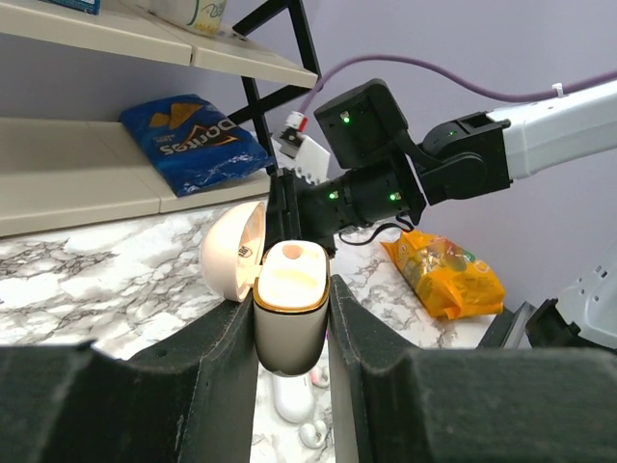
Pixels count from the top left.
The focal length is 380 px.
What's the depth to the spot at pixel (185, 180)?
(A) 46.7 inches
(B) 22.0 inches
=> (B)
From where this photo was taken, how far away is the spot at pixel (344, 109)?
(A) 24.2 inches
(B) 12.9 inches
=> (B)
Depth to the charging case at (290, 319), please.
(A) 2.2 inches
(B) 0.7 inches
(C) 3.9 inches
(D) 1.3 inches
=> (C)
Find the distance between the spot at pixel (540, 166) and the camera.
(A) 12.8 inches
(B) 7.5 inches
=> (A)
how far away is the spot at pixel (1, 313) from the camera in this shot
(A) 13.2 inches
(B) 8.3 inches
(C) 5.2 inches
=> (A)
